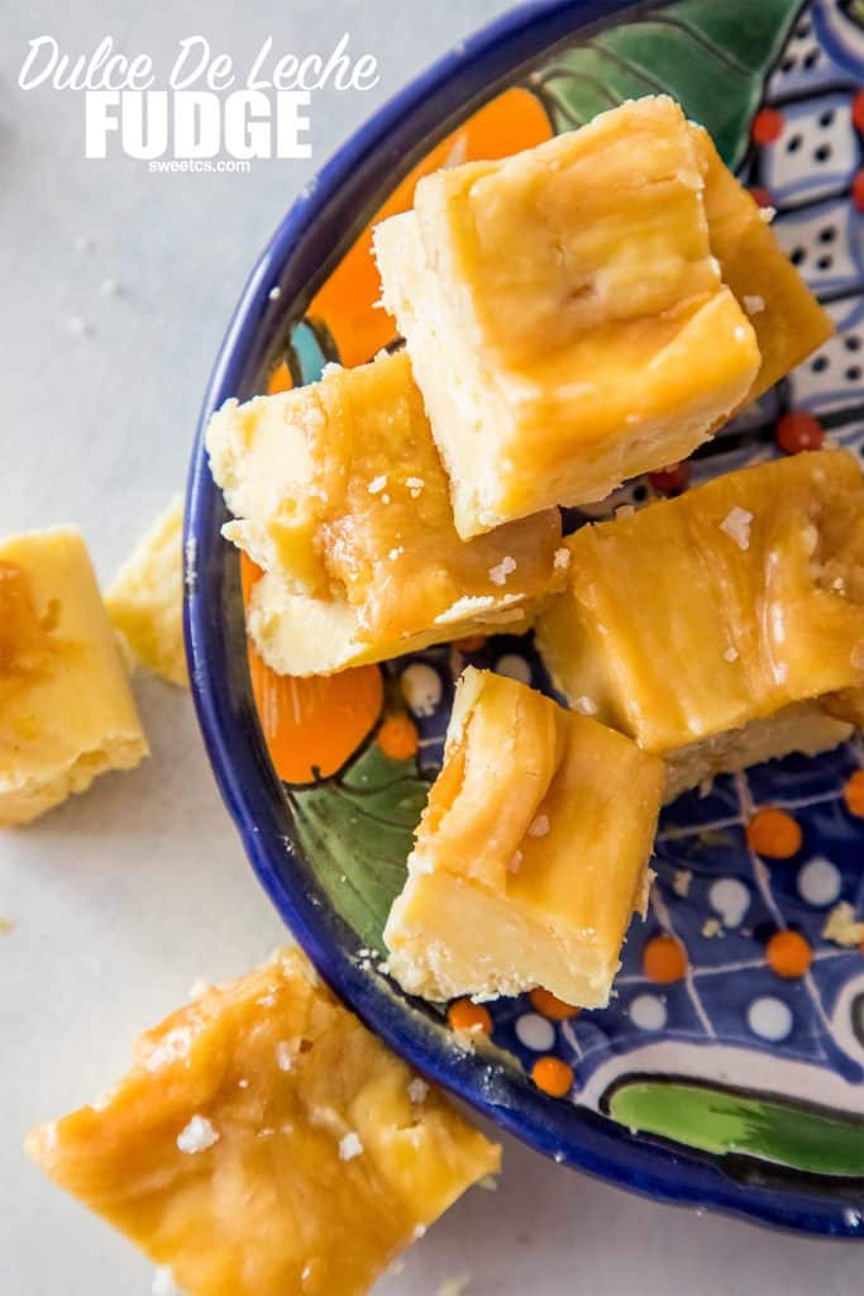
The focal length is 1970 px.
Operator: how far apart the fudge square @ (564, 314) and the spot at (496, 1101)
Round it.
Robot: 0.08 m.
Operator: Need depth of the spot at (519, 232) from the camera. Round it.
Robot: 0.18 m.
Operator: closer to camera: the fudge square @ (564, 314) or the fudge piece on counter @ (153, 599)?
Robot: The fudge square.
Operator: depth of the spot at (836, 398)
Round it.
Robot: 0.22 m.
Operator: Find the distance between the spot at (519, 232) and the fudge piece on counter @ (153, 599). Round it.
Robot: 0.07 m.
Operator: Need depth of the spot at (568, 91) from the camera. Round it.
Robot: 0.21 m.
Operator: Estimate, in the real 3D scene, the distance from the spot at (836, 398) to the spot at (568, 91). Round it.
Robot: 0.05 m.
